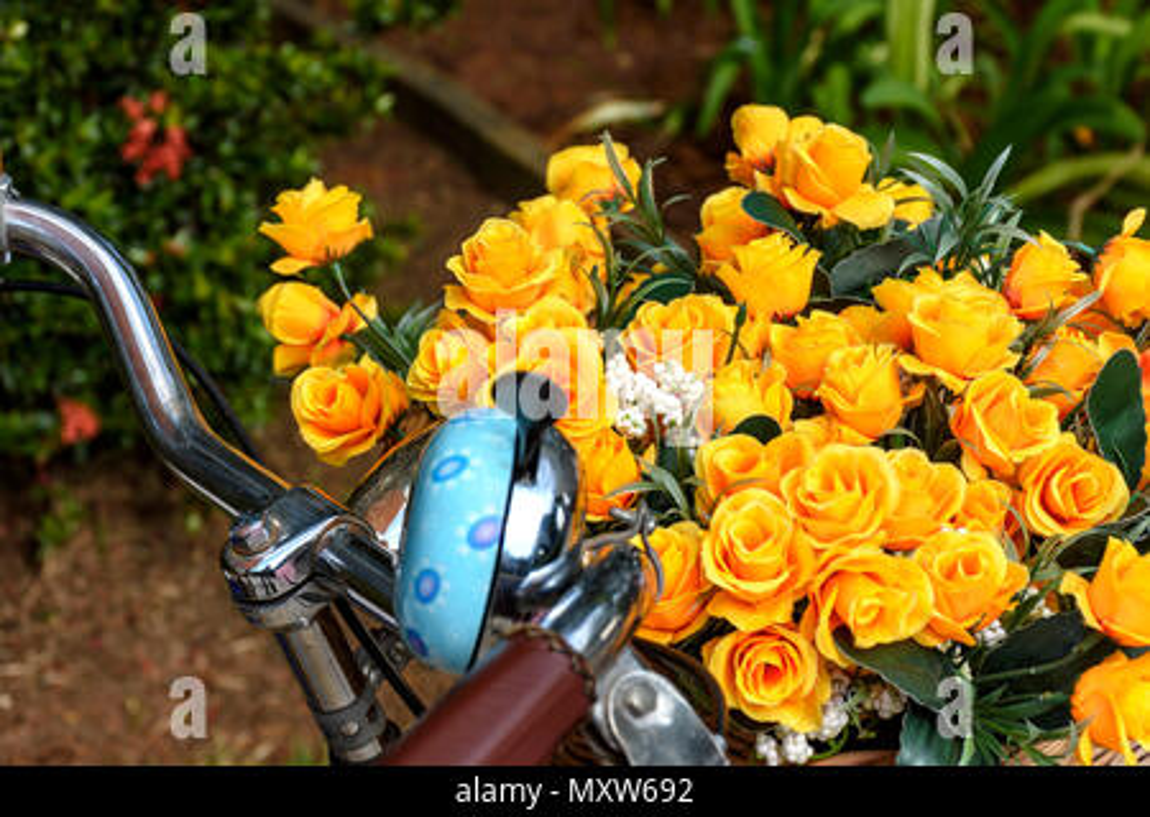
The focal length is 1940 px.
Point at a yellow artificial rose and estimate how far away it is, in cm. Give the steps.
Pixel: (755, 560)
Opposite edges: (750, 488), (760, 626)
Size in pixels = sqrt((760 - 750)^2 + (626 - 488)^2) = 138 px
Actual size ≈ 5.0 cm
Depth = focal length * actual size / size in pixels = 1940 * 5.0 / 138 = 70.3 cm
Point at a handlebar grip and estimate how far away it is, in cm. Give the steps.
Pixel: (502, 711)
Opposite edges: (384, 764), (581, 672)
Size in pixels = sqrt((581 - 384)^2 + (764 - 672)^2) = 217 px
Actual size ≈ 6.3 cm
Depth = focal length * actual size / size in pixels = 1940 * 6.3 / 217 = 56.3 cm
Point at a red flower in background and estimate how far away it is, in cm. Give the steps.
Pixel: (154, 139)
Opposite edges: (139, 100), (172, 179)
Size in pixels = sqrt((172 - 139)^2 + (179 - 100)^2) = 86 px
Actual size ≈ 7.2 cm
Depth = focal length * actual size / size in pixels = 1940 * 7.2 / 86 = 162.4 cm
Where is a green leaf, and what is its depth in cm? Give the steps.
Pixel: (900, 667)
Opposite edges: (836, 637), (941, 682)
Size in pixels = sqrt((941 - 836)^2 + (682 - 637)^2) = 114 px
Actual size ≈ 4.2 cm
Depth = focal length * actual size / size in pixels = 1940 * 4.2 / 114 = 71.5 cm
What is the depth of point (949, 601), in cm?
70.0
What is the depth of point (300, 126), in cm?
182.9
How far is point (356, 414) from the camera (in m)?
0.772
